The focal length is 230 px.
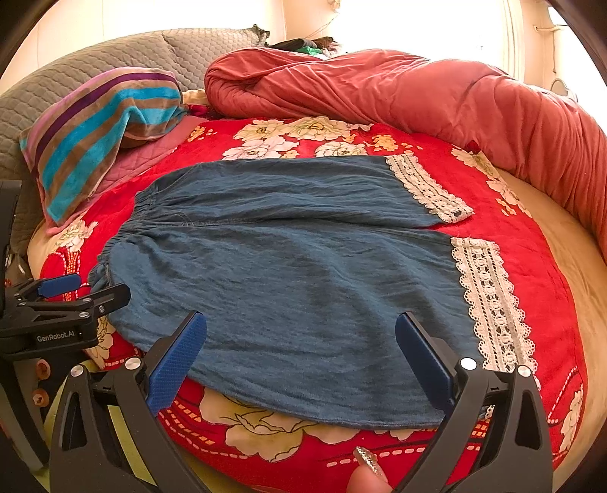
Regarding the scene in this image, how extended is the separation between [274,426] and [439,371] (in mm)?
119

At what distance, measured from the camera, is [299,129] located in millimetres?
532

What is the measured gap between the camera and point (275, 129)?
549 mm

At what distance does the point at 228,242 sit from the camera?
0.822ft

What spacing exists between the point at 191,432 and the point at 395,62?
0.930 metres

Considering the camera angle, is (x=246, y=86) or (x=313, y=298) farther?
(x=246, y=86)

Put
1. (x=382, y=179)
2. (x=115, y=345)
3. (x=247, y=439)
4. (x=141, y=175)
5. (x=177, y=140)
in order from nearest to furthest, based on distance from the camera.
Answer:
(x=247, y=439) < (x=115, y=345) < (x=382, y=179) < (x=141, y=175) < (x=177, y=140)

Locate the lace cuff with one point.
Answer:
[489, 303]

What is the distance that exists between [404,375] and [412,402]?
22mm

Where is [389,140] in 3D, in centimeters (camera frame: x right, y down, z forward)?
(20.4, -25.3, 46.7)

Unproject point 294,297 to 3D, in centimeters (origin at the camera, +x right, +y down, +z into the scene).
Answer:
(-0.5, 4.0, 19.5)

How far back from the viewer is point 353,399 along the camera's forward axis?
0.425 ft

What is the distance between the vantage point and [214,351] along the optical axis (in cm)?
16.2

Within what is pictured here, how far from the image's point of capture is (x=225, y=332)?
17.5 centimetres

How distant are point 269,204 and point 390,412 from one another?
0.829 feet

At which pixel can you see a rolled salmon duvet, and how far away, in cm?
(417,95), 44.4 cm

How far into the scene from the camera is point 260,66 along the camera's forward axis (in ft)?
2.131

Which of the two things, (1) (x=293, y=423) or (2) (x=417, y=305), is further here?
(2) (x=417, y=305)

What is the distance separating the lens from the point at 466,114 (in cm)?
41.6

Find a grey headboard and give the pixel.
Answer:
(95, 57)
